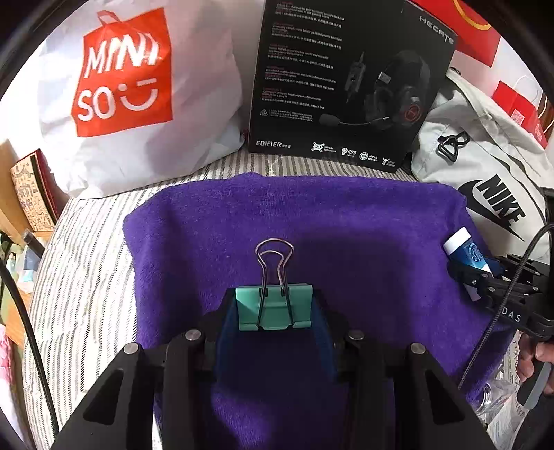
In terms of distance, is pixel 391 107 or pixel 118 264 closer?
pixel 118 264

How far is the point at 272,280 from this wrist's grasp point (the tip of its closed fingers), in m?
0.012

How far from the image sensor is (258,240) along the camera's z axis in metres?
0.154

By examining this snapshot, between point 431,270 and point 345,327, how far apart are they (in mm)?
146

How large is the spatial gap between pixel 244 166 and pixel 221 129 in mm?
48

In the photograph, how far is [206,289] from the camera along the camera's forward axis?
5.07 inches

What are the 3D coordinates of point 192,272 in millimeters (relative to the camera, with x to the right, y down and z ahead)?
(-53, 21, 129)

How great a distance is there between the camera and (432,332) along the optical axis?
0.127 m

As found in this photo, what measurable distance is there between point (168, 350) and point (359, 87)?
0.250m

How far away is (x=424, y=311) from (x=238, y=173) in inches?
8.59

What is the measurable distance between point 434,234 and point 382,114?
147 millimetres

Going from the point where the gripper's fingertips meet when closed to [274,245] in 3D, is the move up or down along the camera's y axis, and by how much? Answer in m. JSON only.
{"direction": "up", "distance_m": 0.031}

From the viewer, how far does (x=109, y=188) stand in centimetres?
15.9

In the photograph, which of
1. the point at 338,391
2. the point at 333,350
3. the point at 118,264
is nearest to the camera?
the point at 333,350

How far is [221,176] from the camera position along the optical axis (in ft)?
0.662

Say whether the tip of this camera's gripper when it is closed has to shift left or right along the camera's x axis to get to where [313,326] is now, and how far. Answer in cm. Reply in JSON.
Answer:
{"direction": "right", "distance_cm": 2.1}

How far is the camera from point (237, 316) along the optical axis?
4.28 inches

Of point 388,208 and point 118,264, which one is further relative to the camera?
point 388,208

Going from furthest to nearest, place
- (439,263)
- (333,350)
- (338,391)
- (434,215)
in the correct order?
(434,215), (439,263), (338,391), (333,350)

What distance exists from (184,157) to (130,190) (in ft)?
0.230

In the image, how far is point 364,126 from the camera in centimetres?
20.0

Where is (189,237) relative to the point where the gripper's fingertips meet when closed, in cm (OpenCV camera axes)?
(-5.7, -3.6, 0.5)

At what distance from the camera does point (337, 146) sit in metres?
0.224

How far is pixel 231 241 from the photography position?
14.8cm

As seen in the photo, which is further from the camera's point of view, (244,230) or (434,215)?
(434,215)

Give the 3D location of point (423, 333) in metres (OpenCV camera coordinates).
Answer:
(0.119, 0.074, 0.126)

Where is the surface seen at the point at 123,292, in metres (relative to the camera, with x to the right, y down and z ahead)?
(-0.111, 0.038, 0.125)
